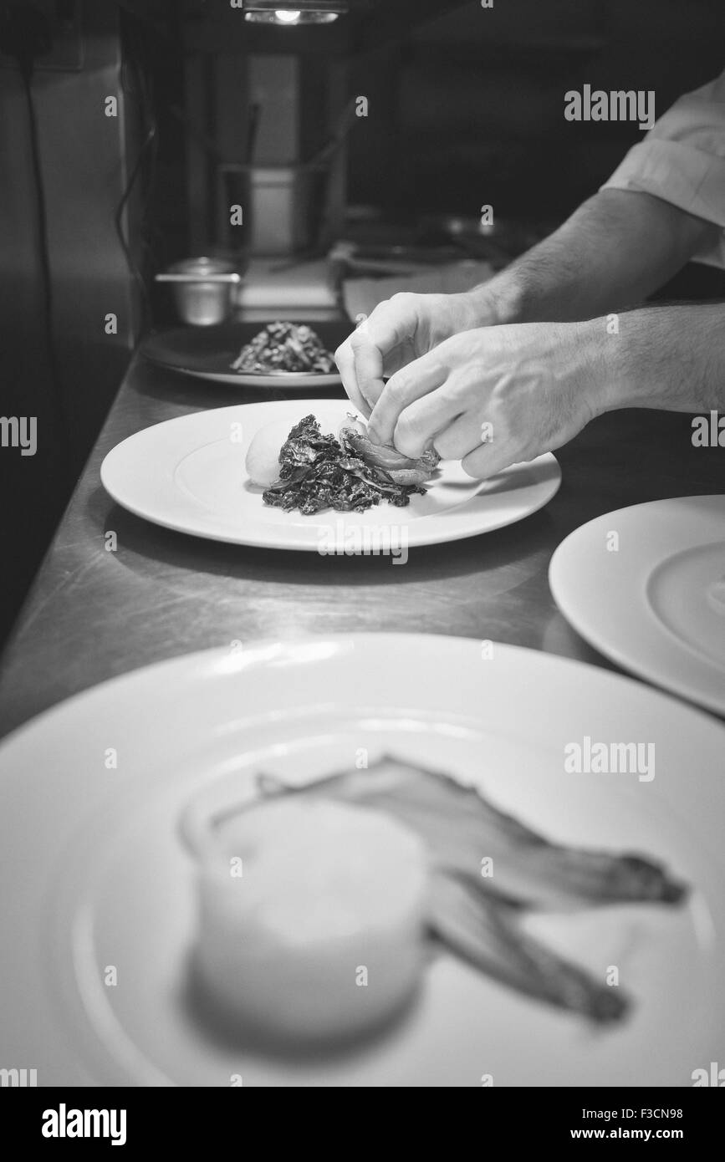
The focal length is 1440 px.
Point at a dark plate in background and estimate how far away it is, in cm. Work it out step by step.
Position in the image: (228, 346)
Opposite edges: (142, 351), (337, 346)
Size in pixels = sqrt((337 - 142)^2 + (351 - 346)^2) = 195 px
Physical size: about 17.9 cm
Depth = focal length * physical size / size in pixels = 1440 * 17.9 / 195 = 132.2 cm
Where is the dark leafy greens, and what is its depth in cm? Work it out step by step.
Position in the image: (339, 473)
Opposite edges: (281, 468), (428, 477)
Size in pixels = sqrt((428 - 281)^2 + (477 - 468)^2) = 147 px
Physical size: about 9.6 cm
Depth = focal length * physical size / size in pixels = 1440 * 9.6 / 147 = 94.0 cm
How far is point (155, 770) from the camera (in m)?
0.68
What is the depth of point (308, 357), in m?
1.26
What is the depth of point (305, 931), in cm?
58.5
